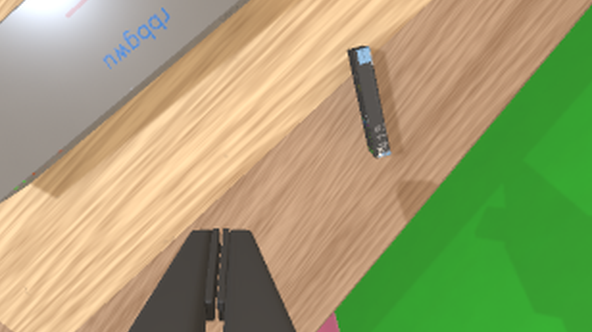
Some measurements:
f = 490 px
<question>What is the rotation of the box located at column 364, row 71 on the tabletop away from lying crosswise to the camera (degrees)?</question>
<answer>76</answer>
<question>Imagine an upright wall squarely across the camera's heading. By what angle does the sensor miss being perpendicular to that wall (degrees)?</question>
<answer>16</answer>
